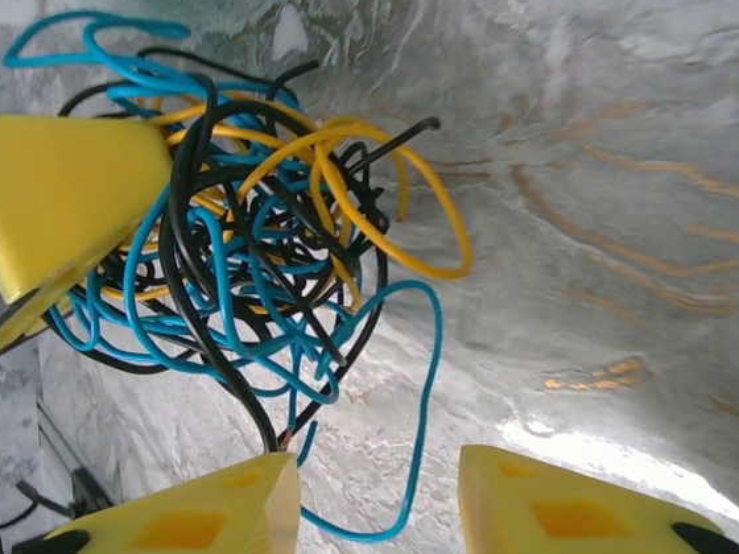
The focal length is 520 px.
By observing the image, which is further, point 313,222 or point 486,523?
point 313,222

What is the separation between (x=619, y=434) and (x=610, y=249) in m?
0.039

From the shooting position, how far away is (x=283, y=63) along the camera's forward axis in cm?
18.3

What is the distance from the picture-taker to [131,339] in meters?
0.336

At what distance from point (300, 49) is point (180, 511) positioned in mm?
152

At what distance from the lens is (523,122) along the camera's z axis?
4.58 inches

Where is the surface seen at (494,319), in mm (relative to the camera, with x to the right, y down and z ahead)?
(31, 11, 127)

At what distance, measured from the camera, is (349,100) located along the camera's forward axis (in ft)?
0.523

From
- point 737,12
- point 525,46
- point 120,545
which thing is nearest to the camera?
point 120,545

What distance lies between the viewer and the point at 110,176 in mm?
101

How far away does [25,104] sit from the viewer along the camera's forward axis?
0.523m

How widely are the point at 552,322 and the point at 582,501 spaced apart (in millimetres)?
51

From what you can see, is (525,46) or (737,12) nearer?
(737,12)

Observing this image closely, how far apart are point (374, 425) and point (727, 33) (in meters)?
0.132

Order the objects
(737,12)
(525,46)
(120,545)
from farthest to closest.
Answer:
(525,46), (737,12), (120,545)

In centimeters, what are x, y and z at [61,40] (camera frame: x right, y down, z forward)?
(-24.0, -18.4, 39.8)

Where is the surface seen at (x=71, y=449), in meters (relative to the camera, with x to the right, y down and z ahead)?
(-0.300, 0.174, 0.516)

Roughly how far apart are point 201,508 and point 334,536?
0.131 meters

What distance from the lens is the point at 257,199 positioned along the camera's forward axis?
0.345ft

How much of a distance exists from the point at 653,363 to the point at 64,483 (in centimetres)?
63.6

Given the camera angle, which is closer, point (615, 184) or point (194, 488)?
point (194, 488)

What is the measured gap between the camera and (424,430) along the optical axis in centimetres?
14.7

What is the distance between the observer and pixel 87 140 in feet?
0.324
